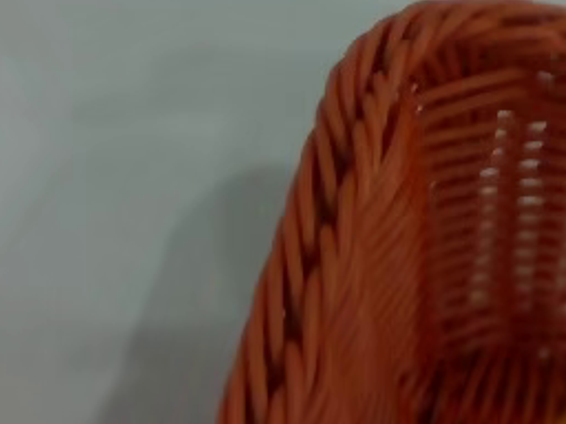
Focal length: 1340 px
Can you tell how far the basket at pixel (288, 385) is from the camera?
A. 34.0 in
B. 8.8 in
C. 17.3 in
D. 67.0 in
B
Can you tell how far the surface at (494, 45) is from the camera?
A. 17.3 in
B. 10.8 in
B
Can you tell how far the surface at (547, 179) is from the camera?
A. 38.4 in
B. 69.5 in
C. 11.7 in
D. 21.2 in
C
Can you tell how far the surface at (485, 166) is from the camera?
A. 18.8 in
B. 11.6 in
B
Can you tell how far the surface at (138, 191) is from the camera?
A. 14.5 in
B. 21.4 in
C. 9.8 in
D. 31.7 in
A
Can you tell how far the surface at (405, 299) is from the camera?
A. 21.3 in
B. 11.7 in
B
